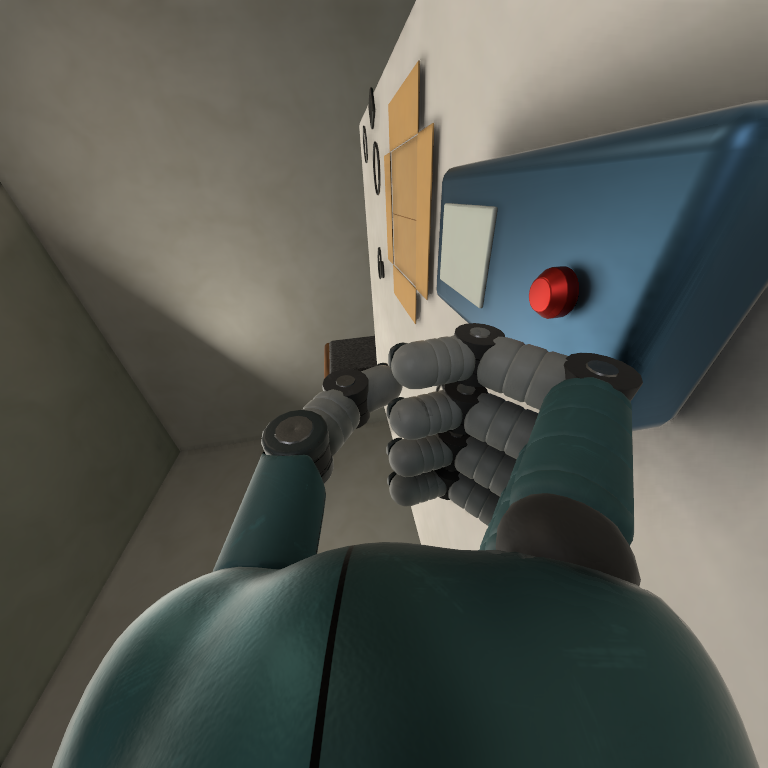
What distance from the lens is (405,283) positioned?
464 millimetres

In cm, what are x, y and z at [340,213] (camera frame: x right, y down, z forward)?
(-37.6, -147.5, 243.5)

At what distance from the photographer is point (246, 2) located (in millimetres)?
1742

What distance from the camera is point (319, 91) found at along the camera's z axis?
200.7cm

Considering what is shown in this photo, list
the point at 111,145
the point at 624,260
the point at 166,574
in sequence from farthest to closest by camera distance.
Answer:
the point at 166,574 > the point at 111,145 > the point at 624,260

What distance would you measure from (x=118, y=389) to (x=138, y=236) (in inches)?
57.61

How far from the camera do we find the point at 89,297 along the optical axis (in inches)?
97.26

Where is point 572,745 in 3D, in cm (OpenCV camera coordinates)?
(1.5, 2.8, 2.2)

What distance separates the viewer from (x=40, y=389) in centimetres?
206.6

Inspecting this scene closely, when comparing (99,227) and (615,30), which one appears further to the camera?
(99,227)

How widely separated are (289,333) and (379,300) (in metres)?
2.317

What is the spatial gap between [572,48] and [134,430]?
12.671 ft

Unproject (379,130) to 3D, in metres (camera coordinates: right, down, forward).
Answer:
(-0.009, -0.482, 0.535)

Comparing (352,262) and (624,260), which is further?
(352,262)

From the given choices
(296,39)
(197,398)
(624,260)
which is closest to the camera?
(624,260)

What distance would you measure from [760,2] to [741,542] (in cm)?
14.9

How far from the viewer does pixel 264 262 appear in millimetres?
2546

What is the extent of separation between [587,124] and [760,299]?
10.0cm

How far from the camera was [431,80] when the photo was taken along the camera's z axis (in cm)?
27.3

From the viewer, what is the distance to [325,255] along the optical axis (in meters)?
2.597

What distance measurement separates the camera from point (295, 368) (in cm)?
318.4

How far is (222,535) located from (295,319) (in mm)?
2181

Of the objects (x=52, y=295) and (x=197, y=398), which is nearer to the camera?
(x=52, y=295)
